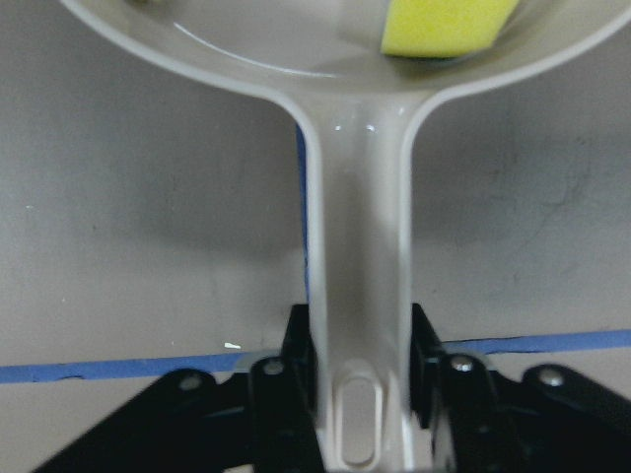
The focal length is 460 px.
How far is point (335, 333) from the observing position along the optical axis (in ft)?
0.482

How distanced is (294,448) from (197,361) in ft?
0.522

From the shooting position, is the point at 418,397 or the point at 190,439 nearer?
the point at 190,439

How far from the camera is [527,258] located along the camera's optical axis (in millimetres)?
223

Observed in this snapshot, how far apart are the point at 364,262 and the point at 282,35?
9.1 centimetres

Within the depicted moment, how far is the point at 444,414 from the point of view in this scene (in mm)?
93

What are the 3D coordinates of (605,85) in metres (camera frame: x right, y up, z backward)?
(0.133, 0.070, -0.211)

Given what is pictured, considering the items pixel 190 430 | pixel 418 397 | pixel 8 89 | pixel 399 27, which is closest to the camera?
pixel 190 430

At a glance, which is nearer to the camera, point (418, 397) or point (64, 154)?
point (418, 397)

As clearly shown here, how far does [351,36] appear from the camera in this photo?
0.559ft

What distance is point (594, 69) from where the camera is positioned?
0.209m

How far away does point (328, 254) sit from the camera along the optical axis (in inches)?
5.64

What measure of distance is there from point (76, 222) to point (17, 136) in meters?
0.046

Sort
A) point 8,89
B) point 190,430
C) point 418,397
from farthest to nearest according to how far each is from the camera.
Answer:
1. point 8,89
2. point 418,397
3. point 190,430

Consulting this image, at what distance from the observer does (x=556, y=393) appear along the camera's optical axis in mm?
99

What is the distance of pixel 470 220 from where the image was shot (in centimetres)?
21.9

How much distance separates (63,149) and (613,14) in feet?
0.737

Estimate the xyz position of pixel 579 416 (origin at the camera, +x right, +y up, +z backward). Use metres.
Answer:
(0.054, -0.038, -0.094)

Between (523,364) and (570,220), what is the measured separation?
0.076 m

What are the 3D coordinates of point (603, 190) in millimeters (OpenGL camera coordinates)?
(137, 22, -219)

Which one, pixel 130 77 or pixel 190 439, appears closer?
pixel 190 439

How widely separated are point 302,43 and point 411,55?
0.041 meters

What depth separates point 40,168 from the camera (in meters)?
0.208
